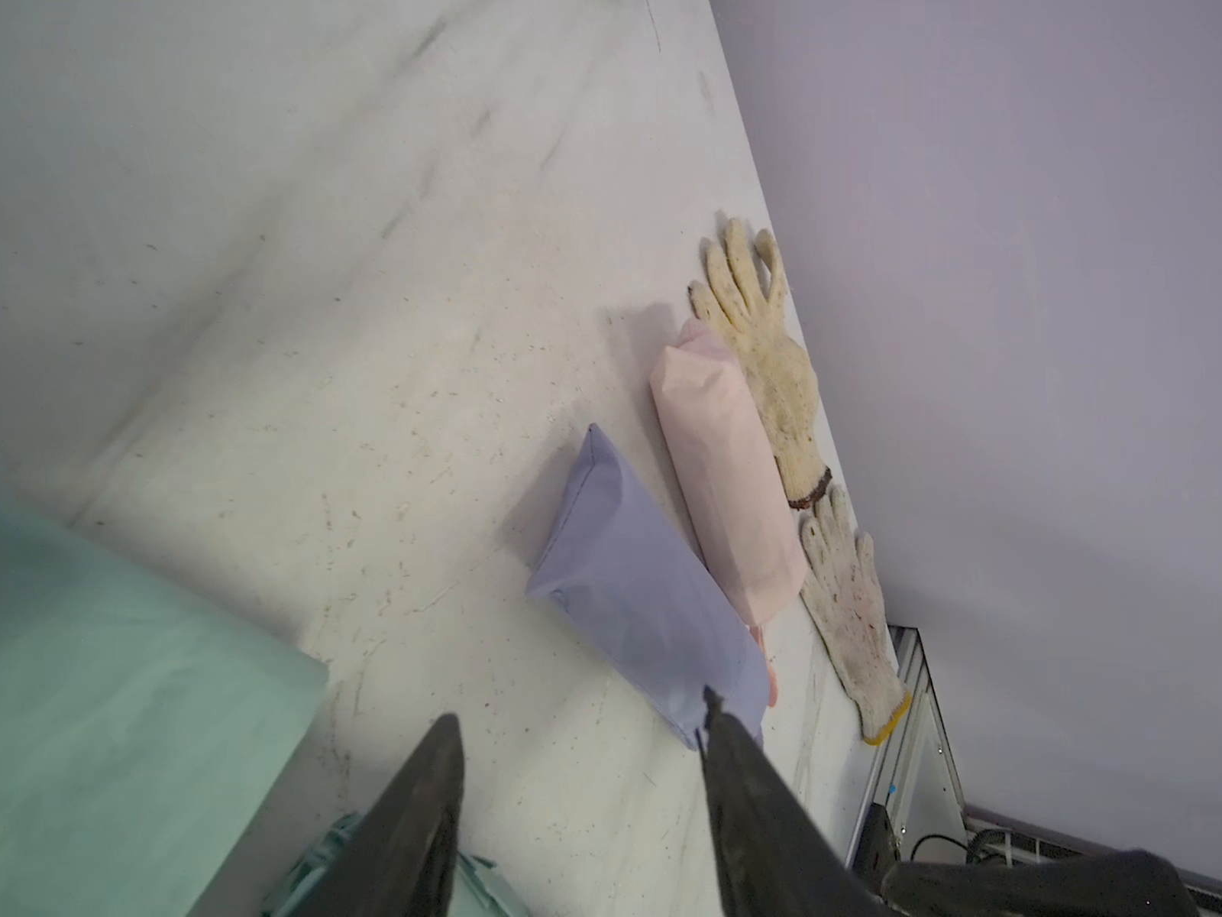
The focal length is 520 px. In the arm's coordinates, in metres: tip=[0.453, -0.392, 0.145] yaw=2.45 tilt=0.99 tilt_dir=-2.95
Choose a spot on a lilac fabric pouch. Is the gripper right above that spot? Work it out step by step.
Lilac fabric pouch: pixel (619, 571)
Going straight down, the gripper lands at: (357, 668)
Error right in the image ≈ 0.094 m
Error up in the image ≈ 0.031 m
Image right, in the arm's axes = (cos(yaw), sin(yaw)) = (cos(2.45), sin(2.45)) = (-0.770, 0.638)
Image up, in the arm's axes = (-sin(yaw), cos(yaw)) = (-0.638, -0.770)
Move = error right * image right + error up * image up = 0.094 * (-0.770, 0.638) + 0.031 * (-0.638, -0.770) = (-0.092, 0.036) m
Goal = tip + move = (0.453, -0.392) + (-0.092, 0.036) = (0.361, -0.356) m
Distance to move = sqrt((-0.092)^2 + 0.036^2) = 0.099 m
Lined up (within 0.02 m)? 0.099 >= 0.02, so no
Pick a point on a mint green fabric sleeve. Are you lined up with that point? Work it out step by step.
Mint green fabric sleeve: pixel (90, 714)
Going straight down, the gripper lands at: (357, 668)
Error right in the image ≈ -0.068 m
Error up in the image ≈ -0.001 m
Image right, in the arm's axes = (cos(yaw), sin(yaw)) = (cos(2.45), sin(2.45)) = (-0.770, 0.638)
Image up, in the arm's axes = (-sin(yaw), cos(yaw)) = (-0.638, -0.770)
Move = error right * image right + error up * image up = -0.068 * (-0.770, 0.638) + (-0.001) * (-0.638, -0.770) = (0.053, -0.043) m
Goal = tip + move = (0.453, -0.392) + (0.053, -0.043) = (0.506, -0.435) m
Distance to move = sqrt(0.053^2 + (-0.043)^2) = 0.068 m
Lined up (within 0.02 m)? 0.068 >= 0.02, so no
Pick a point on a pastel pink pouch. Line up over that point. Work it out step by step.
Pastel pink pouch: pixel (722, 453)
Going straight down, the gripper lands at: (357, 668)
Error right in the image ≈ 0.176 m
Error up in the image ≈ 0.093 m
Image right, in the arm's axes = (cos(yaw), sin(yaw)) = (cos(2.45), sin(2.45)) = (-0.770, 0.638)
Image up, in the arm's axes = (-sin(yaw), cos(yaw)) = (-0.638, -0.770)
Move = error right * image right + error up * image up = 0.176 * (-0.770, 0.638) + 0.093 * (-0.638, -0.770) = (-0.195, 0.041) m
Goal = tip + move = (0.453, -0.392) + (-0.195, 0.041) = (0.258, -0.351) m
Distance to move = sqrt((-0.195)^2 + 0.041^2) = 0.199 m
Already lined up (within 0.02 m)? 0.199 >= 0.02, so no
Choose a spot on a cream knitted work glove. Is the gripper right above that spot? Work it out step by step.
Cream knitted work glove: pixel (741, 310)
Going straight down, the gripper lands at: (357, 668)
Error right in the image ≈ 0.254 m
Error up in the image ≈ 0.213 m
Image right, in the arm's axes = (cos(yaw), sin(yaw)) = (cos(2.45), sin(2.45)) = (-0.770, 0.638)
Image up, in the arm's axes = (-sin(yaw), cos(yaw)) = (-0.638, -0.770)
Move = error right * image right + error up * image up = 0.254 * (-0.770, 0.638) + 0.213 * (-0.638, -0.770) = (-0.331, -0.002) m
Goal = tip + move = (0.453, -0.392) + (-0.331, -0.002) = (0.122, -0.394) m
Distance to move = sqrt((-0.331)^2 + (-0.002)^2) = 0.331 m
Lined up (within 0.02 m)? 0.331 >= 0.02, so no
